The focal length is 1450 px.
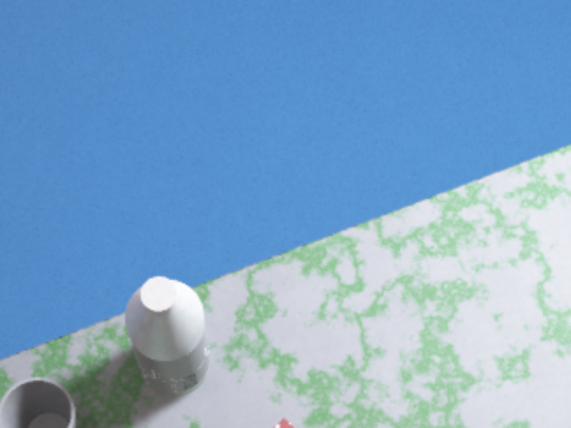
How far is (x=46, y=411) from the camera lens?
1.348 metres

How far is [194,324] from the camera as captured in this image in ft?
4.061

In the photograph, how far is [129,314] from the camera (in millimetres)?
1241

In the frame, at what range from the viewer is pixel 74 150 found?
2213 mm

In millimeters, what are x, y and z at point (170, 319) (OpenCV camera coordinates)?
(-97, 89, 1214)

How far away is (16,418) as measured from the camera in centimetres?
131.4

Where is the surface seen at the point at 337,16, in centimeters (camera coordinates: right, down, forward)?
(8.0, -30.6, 230.2)

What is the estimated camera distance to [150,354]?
1245mm

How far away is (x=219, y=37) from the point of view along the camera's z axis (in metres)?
2.288

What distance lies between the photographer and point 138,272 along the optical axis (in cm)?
213.7

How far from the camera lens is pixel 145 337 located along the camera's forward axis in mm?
1229
